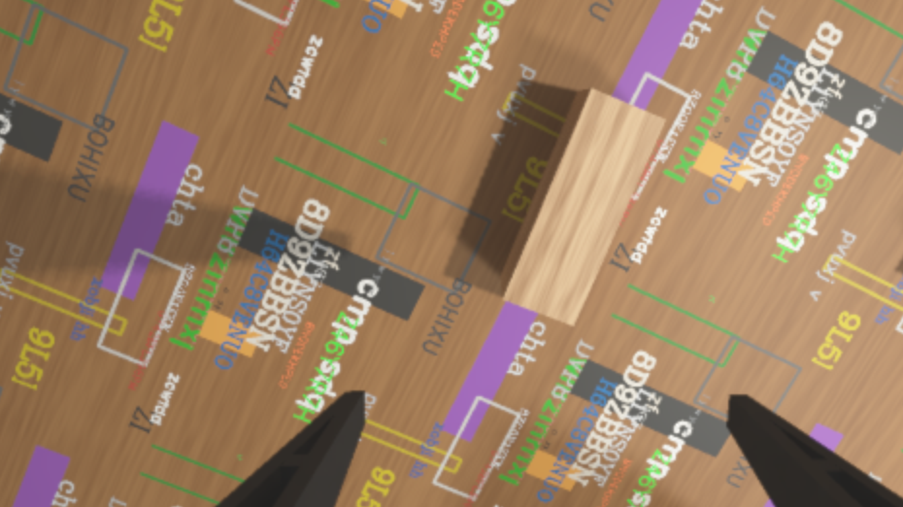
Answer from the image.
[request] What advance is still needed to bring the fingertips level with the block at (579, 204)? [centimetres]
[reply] approximately 8.8 centimetres
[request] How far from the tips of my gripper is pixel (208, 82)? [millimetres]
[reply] approximately 178 millimetres
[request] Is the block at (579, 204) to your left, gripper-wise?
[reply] no
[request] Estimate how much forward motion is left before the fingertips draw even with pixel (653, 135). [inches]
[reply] approximately 3.5 inches
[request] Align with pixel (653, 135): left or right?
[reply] right
